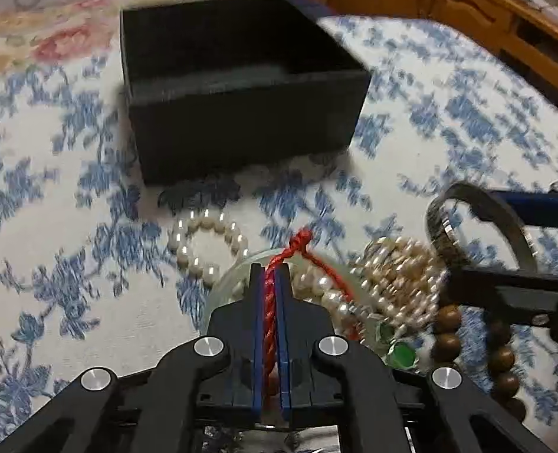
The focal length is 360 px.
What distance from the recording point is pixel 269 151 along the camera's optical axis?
7.78 inches

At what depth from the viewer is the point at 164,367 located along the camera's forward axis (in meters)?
0.073

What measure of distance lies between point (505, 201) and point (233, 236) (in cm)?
13.3

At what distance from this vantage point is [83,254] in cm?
15.8

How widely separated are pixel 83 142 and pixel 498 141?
12.33 inches

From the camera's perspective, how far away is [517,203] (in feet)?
0.490

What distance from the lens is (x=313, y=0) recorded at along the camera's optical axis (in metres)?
1.157

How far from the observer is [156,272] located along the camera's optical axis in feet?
0.522

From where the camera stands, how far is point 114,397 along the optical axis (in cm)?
6.5

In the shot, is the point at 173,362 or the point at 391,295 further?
the point at 391,295

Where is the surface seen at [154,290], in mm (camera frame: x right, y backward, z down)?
(-55, -154, 29)

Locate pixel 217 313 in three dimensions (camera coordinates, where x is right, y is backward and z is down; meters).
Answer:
(-0.017, -0.098, 0.024)

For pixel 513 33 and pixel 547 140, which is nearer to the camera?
pixel 547 140

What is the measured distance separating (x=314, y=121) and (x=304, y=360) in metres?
0.142

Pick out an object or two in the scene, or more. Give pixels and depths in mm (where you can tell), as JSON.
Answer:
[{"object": "red cord bracelet", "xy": [271, 302]}, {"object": "open black box", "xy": [238, 90], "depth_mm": 156}, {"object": "silver bangle", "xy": [477, 232]}, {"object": "loose pearl bracelet", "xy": [206, 243]}]

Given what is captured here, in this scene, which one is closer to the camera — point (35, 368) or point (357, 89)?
point (35, 368)

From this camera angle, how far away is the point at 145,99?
142mm

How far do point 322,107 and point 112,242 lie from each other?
0.129 meters
